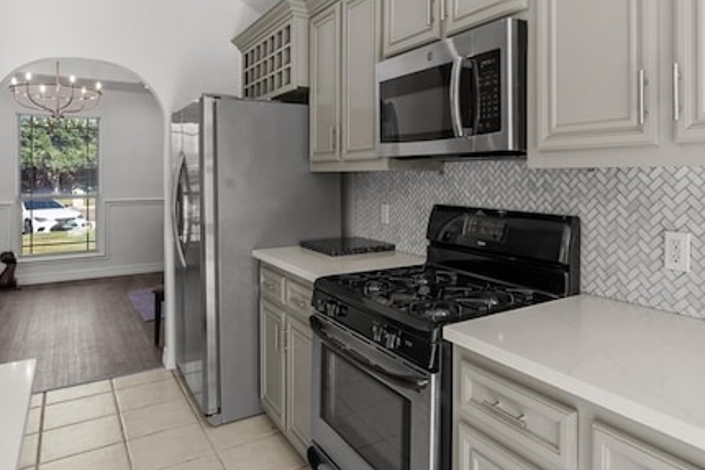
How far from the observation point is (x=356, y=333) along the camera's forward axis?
181cm

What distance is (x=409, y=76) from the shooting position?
1.97m

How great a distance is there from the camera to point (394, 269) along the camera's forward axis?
2287 millimetres

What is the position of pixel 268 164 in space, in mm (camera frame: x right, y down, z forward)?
(-465, -401, 2910)

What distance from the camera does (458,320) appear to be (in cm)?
150

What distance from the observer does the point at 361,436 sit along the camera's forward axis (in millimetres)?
1852

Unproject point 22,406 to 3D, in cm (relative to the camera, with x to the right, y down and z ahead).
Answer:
(-66, 34, 112)

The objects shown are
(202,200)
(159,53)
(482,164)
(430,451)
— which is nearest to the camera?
(430,451)

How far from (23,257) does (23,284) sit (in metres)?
0.33

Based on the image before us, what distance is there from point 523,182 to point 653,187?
1.71 feet

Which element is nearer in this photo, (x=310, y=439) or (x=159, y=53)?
(x=310, y=439)

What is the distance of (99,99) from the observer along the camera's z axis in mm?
6807

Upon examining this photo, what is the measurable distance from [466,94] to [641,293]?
856 millimetres

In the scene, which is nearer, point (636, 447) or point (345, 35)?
point (636, 447)

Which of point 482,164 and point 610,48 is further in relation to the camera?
point 482,164

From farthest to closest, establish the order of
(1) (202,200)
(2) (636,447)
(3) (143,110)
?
(3) (143,110)
(1) (202,200)
(2) (636,447)

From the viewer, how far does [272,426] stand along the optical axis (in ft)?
9.56

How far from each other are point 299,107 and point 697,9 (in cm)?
220

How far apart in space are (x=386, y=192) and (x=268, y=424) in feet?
4.69

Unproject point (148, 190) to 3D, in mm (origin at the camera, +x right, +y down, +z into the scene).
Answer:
(-2835, -642, 7438)

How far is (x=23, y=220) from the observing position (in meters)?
6.85

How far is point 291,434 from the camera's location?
2.59 metres

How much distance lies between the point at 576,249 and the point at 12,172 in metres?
7.08
